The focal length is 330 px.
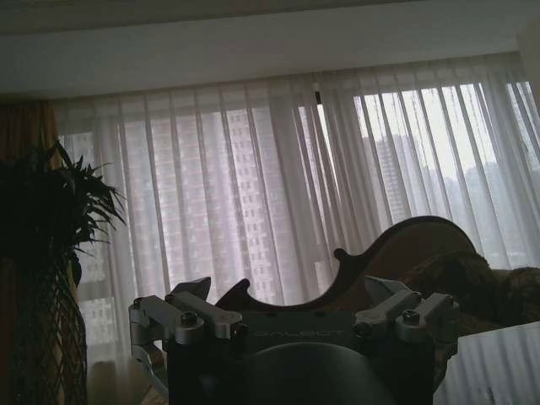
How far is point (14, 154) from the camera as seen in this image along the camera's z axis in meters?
2.138

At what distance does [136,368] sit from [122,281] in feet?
1.875

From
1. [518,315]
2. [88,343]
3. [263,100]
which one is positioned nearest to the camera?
[518,315]

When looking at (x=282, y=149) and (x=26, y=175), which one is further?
(x=282, y=149)

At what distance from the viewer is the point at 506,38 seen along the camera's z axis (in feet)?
7.635

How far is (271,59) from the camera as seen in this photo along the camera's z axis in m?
2.168

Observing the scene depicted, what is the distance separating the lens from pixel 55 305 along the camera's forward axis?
1574 millimetres

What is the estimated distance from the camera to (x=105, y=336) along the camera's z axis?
7.267 ft

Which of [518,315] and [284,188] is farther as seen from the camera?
[284,188]

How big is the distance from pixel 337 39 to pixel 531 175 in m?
1.987

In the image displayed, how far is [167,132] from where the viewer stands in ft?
8.034

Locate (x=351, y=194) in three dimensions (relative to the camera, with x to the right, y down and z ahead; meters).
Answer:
(0.614, -0.077, 2.524)

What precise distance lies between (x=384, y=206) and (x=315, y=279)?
2.555ft

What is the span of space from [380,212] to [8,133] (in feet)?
8.728

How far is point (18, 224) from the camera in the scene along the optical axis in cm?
148.3

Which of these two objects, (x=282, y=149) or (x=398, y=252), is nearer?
(x=398, y=252)

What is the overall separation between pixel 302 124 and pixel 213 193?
87.4cm

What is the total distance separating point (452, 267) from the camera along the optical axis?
1594mm

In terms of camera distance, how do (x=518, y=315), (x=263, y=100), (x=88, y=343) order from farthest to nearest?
(x=263, y=100) → (x=88, y=343) → (x=518, y=315)

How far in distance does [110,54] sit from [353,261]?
5.839 ft

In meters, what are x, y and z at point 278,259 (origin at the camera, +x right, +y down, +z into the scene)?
(0.051, 0.393, 2.377)

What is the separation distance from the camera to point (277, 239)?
94.48 inches

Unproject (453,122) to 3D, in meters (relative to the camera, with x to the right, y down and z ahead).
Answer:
(1.494, -0.668, 2.686)
